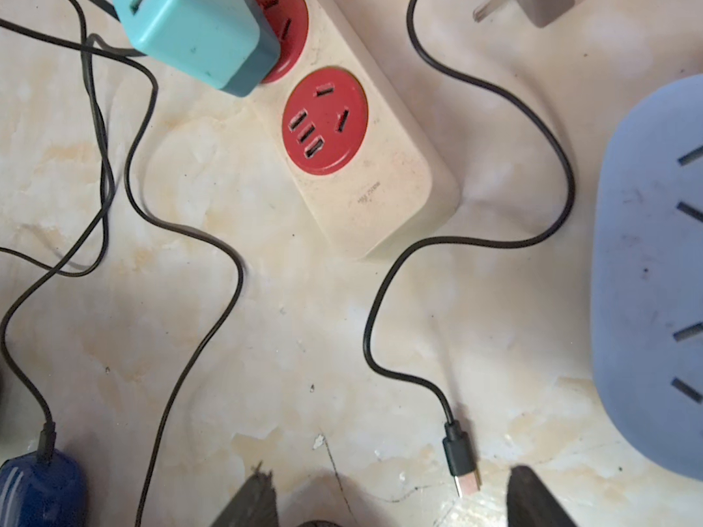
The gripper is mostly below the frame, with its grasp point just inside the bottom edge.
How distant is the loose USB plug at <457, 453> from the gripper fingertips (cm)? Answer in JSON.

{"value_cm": 6.8}

